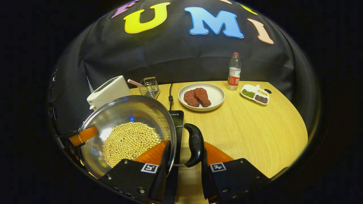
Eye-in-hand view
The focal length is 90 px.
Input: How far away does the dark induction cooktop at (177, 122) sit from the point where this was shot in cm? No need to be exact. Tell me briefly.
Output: Somewhere near 24 centimetres.
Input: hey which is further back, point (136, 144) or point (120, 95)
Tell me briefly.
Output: Point (120, 95), I'd say.
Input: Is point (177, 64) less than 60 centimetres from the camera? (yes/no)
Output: yes
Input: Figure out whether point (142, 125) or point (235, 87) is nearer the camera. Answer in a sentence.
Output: Point (142, 125) sits closer.
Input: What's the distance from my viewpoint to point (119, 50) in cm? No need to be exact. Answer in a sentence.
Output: It's roughly 40 centimetres from the lens.
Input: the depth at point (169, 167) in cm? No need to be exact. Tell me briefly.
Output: 8 centimetres from the camera.
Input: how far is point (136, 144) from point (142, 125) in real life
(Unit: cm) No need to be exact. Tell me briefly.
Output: Around 6 centimetres, point to point.
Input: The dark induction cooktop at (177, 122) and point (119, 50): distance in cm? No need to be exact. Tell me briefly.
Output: Just about 64 centimetres.
